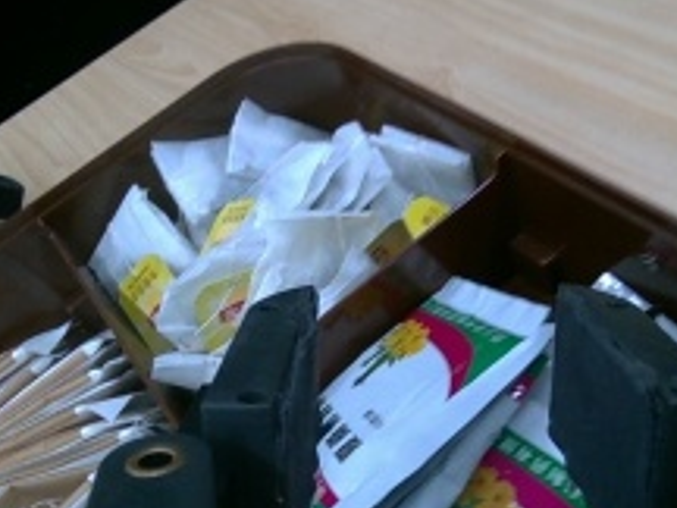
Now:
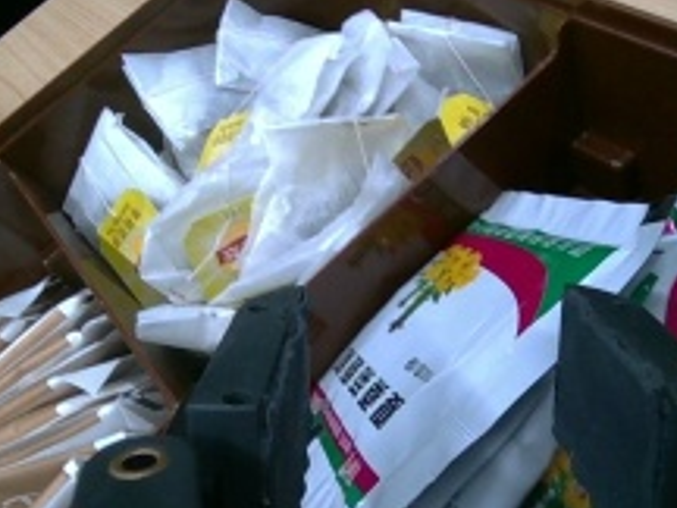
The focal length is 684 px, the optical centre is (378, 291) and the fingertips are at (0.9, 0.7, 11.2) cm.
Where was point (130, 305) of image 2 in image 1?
[143, 351]
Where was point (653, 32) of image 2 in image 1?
[563, 171]
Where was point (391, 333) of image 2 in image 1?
[354, 387]
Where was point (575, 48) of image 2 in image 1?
[511, 172]
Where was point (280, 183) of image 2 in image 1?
[275, 260]
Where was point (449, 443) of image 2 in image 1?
[392, 475]
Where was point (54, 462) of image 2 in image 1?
[80, 473]
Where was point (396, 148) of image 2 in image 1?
[369, 240]
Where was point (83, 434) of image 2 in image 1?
[104, 451]
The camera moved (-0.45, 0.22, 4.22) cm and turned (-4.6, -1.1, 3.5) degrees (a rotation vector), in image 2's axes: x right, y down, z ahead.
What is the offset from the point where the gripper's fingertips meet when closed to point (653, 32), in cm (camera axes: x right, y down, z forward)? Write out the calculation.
Same point in image 1: (563, 171)
Lens distortion: small
Without the rotation = (563, 171) rotated by (4.6, 1.1, -3.5) degrees = (571, 101)
Shift in x = 571 - 653 = -82 px
Pixels from centre = 571 - 378 = 193 px
Depth = (focal length * move right - pixels from centre * move ahead) / shift = (684 * (-0.45) - 193 * 4.22) / (-82) = (-307.8 - 814.46) / (-82) = -1122.26 / (-82) = 13.7 cm
Right of the camera = (x - centre x) * depth / focal length = (653 - 378) * 13.7 / 684 = 5.5 cm
Down from the camera = (y - centre y) * depth / focal length = (32 - 291) * 13.7 / 684 = -5.2 cm
From the fingertips = (right, down, depth) - fingertips = (5.5, -5.2, 13.7) - (0.9, 0.7, 11.2) = (4.6, -5.9, 2.5) cm
Between the fingers? no
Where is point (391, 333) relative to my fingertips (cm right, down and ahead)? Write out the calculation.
Same point in image 1: (354, 387)
Lens distortion: small
Without the rotation = (354, 387) rotated by (4.6, 1.1, -3.5) degrees = (371, 332)
Shift in x = 371 - 391 = -20 px
Pixels from centre = 371 - 378 = -7 px
Depth = (focal length * move right - pixels from centre * move ahead) / shift = (684 * (-0.45) - (-7) * 4.22) / (-20) = (-307.8 - (-29.54)) / (-20) = -278.26 / (-20) = 13.9 cm
Right of the camera = (x - centre x) * depth / focal length = (391 - 378) * 13.9 / 684 = 0.3 cm
Down from the camera = (y - centre y) * depth / focal length = (333 - 291) * 13.9 / 684 = 0.9 cm
From the fingertips = (right, down, depth) - fingertips = (0.3, 0.9, 13.9) - (0.9, 0.7, 11.2) = (-0.6, 0.2, 2.7) cm
Between the fingers? no
